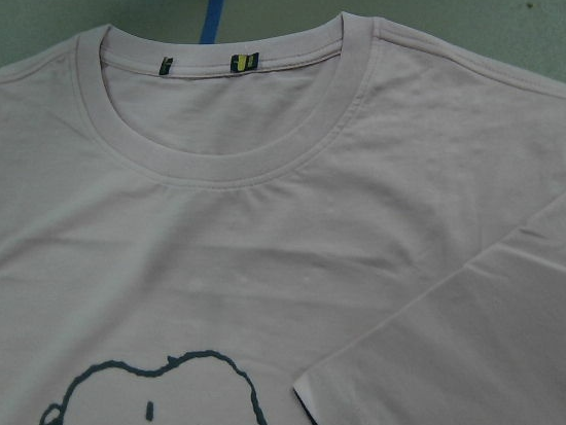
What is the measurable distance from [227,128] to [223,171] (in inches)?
1.06

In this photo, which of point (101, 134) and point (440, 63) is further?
point (101, 134)

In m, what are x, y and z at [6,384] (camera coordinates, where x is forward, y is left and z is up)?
(0.254, 0.144, -0.090)

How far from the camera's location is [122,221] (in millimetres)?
270

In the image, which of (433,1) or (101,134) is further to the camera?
(101,134)

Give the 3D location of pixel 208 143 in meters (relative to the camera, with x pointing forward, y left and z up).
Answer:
(0.273, 0.043, 0.040)

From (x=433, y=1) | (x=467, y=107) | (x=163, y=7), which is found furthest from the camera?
(x=163, y=7)

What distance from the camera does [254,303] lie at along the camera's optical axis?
9.44 inches

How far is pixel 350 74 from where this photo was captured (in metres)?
0.266

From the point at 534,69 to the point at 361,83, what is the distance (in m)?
0.090

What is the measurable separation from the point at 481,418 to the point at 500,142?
13.0 centimetres

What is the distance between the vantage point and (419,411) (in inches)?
8.21

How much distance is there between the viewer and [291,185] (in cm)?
25.5

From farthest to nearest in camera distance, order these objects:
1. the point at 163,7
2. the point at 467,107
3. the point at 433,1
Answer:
the point at 163,7 → the point at 433,1 → the point at 467,107

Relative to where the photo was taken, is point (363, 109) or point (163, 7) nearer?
point (363, 109)

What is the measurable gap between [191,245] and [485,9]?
209 mm

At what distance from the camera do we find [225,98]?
0.280 metres

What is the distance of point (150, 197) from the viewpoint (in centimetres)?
27.1

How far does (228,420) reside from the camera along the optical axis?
0.226 meters

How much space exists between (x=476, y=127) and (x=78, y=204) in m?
0.225

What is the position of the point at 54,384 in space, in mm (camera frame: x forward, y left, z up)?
(248, 117, -88)

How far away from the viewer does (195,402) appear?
231mm

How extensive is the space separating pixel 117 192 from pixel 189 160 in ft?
0.151
